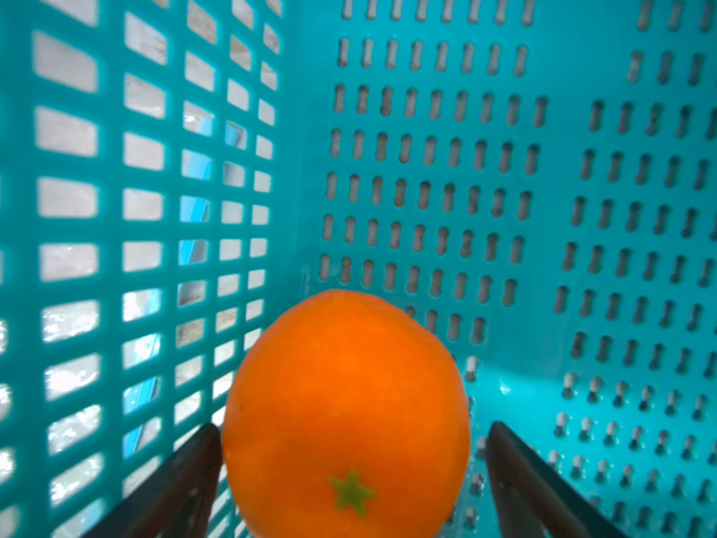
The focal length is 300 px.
- How far away from the viewer does the point at (491, 453) sit, in cm? Roughly is fine.
- 9 centimetres.
- How far away from the viewer does the point at (298, 124) sit, in cm? Roughly is fine.
- 12 centimetres.
- How far away from the viewer does the point at (580, 332) sit, in cm? Roughly is fine.
- 12 centimetres.
- How far away from the viewer does the point at (484, 217) sit, in cm? Roughly is fine.
- 11 centimetres.
- How far away from the viewer does the point at (709, 344) sit, in cm? Roughly is fine.
- 11 centimetres.
- How far away from the viewer does the point at (283, 475) sit, in cm? Roughly is fine.
- 7 centimetres.
